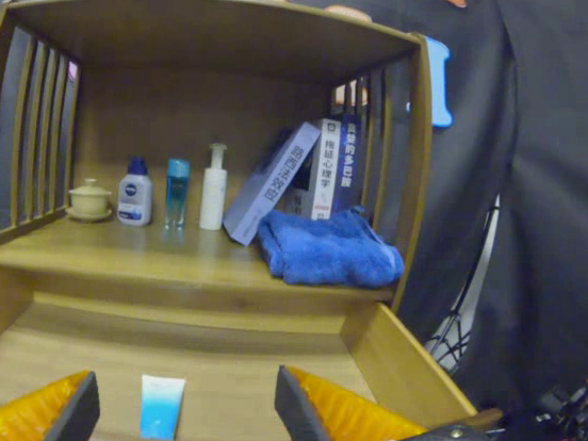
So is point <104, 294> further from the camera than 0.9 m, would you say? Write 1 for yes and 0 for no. 0
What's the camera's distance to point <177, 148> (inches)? About 27.2 in from the camera.
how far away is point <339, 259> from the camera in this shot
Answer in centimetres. Around 41.8 cm.
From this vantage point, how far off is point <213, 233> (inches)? Approximately 25.4 in.
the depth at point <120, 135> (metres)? Roughly 0.651 m.
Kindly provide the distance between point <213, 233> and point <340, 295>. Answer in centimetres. Roughly 31.4 cm in a straight line.
